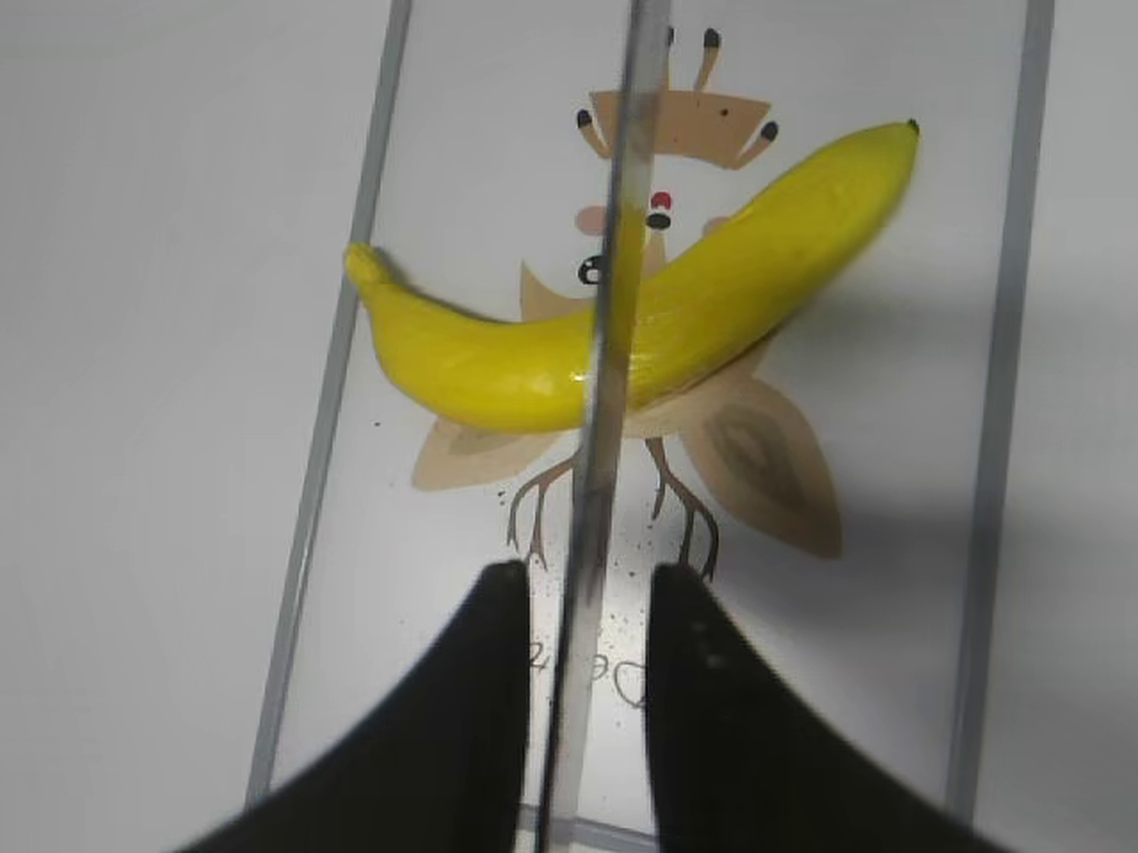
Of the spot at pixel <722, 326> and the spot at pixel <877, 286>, the spot at pixel <877, 286> is lower.
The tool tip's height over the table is 16 centimeters.
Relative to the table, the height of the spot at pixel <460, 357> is 3 centimeters.
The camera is 28 centimeters above the table.
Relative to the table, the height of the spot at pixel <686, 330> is 3 centimeters.
